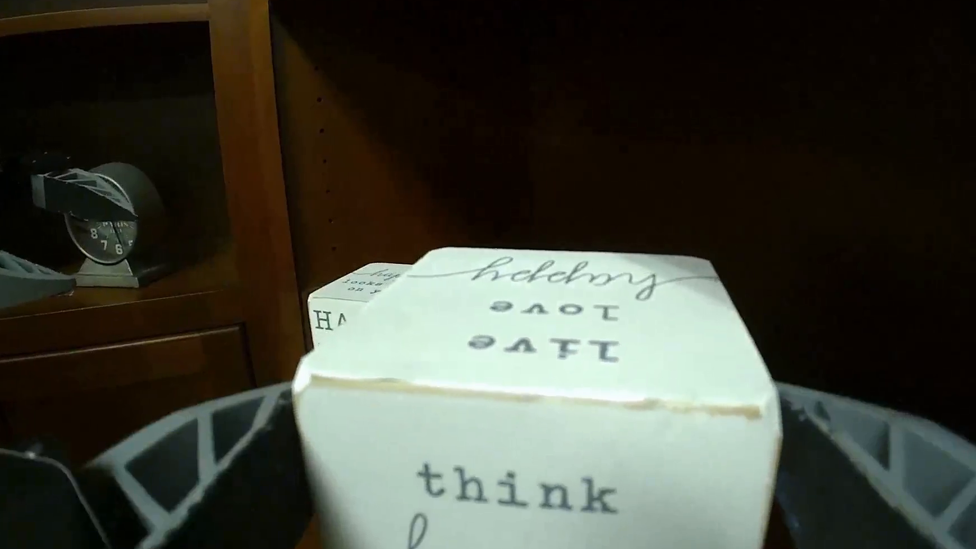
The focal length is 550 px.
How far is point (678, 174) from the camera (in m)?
0.421
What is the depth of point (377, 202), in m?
0.604
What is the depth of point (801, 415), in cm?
8.5
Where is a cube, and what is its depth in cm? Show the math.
Position in the image: (543, 435)
Edges: (309, 474), (772, 494)
Span in the image = √((772 - 309)² + (494 - 474)²) = 463 px
Real span ≈ 6.8 cm
Distance from the camera = focal length × real span / span in the image = 550 × 6.8 / 463 = 8.1 cm
